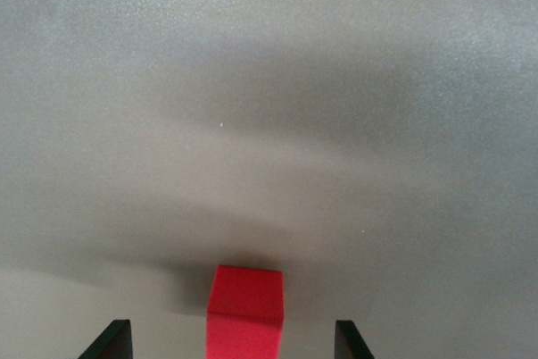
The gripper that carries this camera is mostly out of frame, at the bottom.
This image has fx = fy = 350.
The sideways and vertical offset from the gripper's axis to the red cube is 0.6cm right and 2.2cm up.
